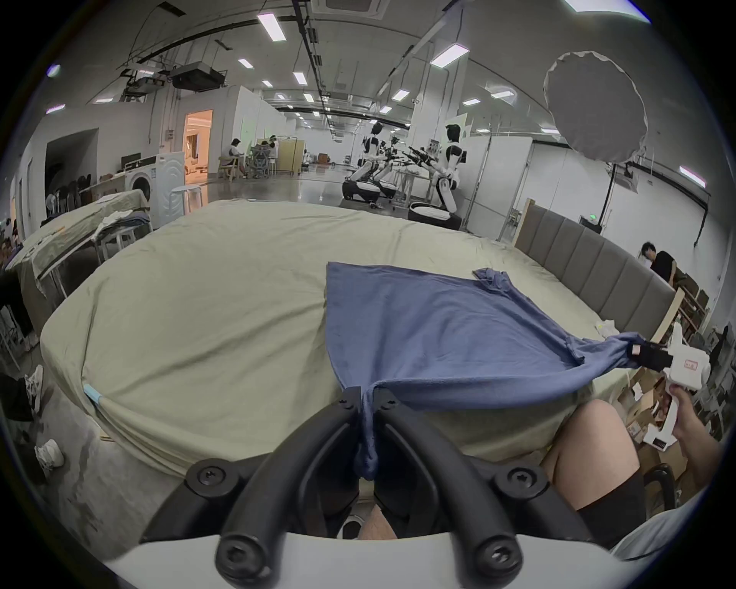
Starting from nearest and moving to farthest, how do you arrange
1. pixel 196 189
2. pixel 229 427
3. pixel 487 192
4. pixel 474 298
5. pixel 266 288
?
1. pixel 229 427
2. pixel 266 288
3. pixel 474 298
4. pixel 196 189
5. pixel 487 192

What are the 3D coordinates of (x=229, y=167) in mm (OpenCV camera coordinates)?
(-3944, -3644, 4662)

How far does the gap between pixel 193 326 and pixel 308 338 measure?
7.65 inches

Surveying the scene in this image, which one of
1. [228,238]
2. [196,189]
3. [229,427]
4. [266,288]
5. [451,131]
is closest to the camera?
[229,427]

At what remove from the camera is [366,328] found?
1.086ft

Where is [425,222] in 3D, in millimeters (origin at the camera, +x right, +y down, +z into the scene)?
(749, -963, 2694)

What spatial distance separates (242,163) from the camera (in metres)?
4.985

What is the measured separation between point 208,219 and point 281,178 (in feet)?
20.734

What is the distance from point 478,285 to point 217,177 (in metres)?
7.407

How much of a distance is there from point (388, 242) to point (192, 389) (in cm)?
68.7

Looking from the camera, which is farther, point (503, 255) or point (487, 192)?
point (487, 192)

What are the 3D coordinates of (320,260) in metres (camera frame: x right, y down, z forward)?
(-0.119, -0.086, 0.531)

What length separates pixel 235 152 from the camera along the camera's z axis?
15.190 ft

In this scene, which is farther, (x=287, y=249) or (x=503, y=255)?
(x=503, y=255)

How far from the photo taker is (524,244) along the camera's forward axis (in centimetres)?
121.6

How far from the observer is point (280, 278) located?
17.06 inches

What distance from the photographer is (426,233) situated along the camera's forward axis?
98.4cm

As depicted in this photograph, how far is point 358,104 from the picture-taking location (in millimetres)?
5933

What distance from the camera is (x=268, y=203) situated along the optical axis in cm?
99.0

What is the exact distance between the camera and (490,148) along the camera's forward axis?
269.7cm

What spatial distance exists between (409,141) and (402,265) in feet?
20.953

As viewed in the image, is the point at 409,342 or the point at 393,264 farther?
the point at 393,264

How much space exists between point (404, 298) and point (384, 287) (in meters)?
0.048
